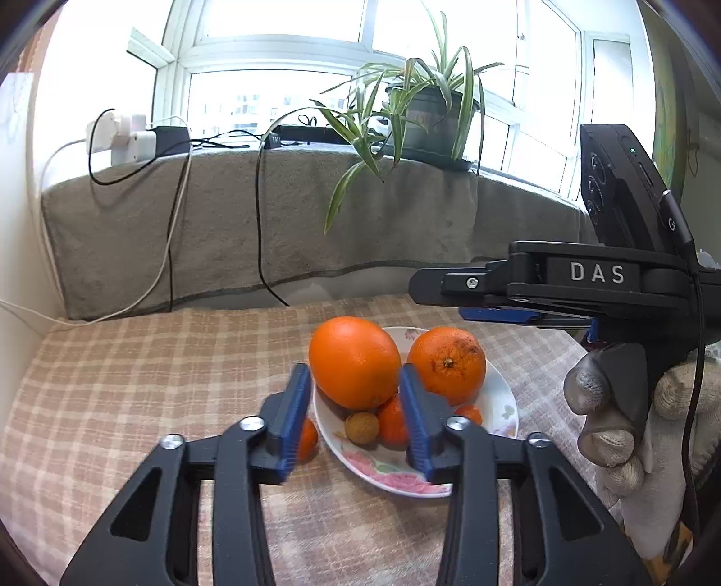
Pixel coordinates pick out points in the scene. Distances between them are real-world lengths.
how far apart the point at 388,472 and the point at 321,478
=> About 2.0 inches, straight-line.
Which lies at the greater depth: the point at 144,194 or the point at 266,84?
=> The point at 266,84.
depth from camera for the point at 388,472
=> The camera is 6.4 inches from the point at 388,472.
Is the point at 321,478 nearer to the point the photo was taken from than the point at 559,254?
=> No.
